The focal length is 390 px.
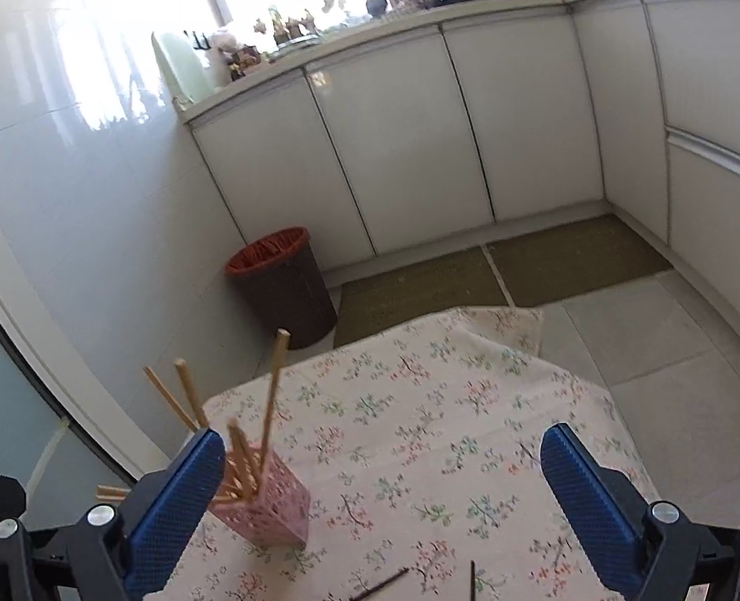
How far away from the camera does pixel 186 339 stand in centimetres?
87.9

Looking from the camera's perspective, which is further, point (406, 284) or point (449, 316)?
point (406, 284)

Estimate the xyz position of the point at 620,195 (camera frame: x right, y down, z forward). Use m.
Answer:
(0.770, -0.336, 1.013)

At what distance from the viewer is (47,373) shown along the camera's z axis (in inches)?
15.16

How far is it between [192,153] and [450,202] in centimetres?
82.2

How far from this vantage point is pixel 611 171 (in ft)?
3.352

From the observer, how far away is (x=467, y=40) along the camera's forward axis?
0.909m

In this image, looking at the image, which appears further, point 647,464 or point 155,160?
point 155,160

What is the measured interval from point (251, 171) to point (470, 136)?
675 millimetres

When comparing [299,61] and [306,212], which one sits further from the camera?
[306,212]

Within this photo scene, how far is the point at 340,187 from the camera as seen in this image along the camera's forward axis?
1.177m

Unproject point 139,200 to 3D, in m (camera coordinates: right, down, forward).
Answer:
(-0.555, -0.247, 0.812)

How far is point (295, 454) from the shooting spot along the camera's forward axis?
48.0 centimetres

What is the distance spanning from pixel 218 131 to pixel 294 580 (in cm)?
117.8

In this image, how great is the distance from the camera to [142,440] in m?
0.523

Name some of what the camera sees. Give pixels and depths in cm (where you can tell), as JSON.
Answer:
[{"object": "pink perforated holder", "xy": [265, 511], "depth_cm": 32.5}, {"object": "red liner", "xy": [272, 249]}, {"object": "floral tablecloth", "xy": [423, 444], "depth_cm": 43.0}]

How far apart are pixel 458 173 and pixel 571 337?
0.598 meters

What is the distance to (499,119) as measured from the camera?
1.030 metres
